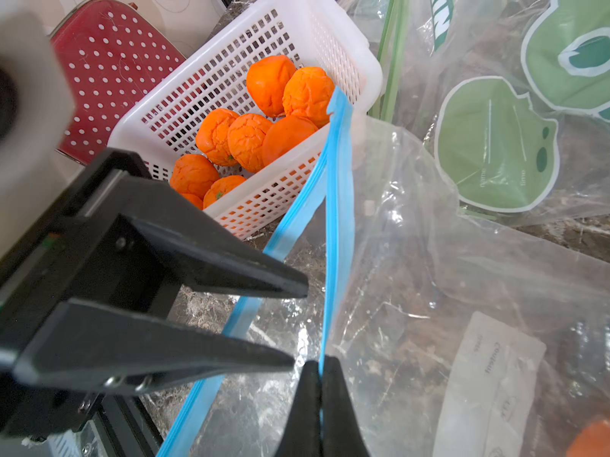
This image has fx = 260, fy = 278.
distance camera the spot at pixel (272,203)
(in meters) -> Roughly 0.279 m from the viewpoint.
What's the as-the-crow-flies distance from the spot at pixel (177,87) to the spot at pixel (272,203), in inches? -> Estimated: 9.6 in.
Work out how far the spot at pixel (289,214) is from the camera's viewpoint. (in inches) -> Estimated at 5.3 in.
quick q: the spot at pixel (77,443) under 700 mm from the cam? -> yes
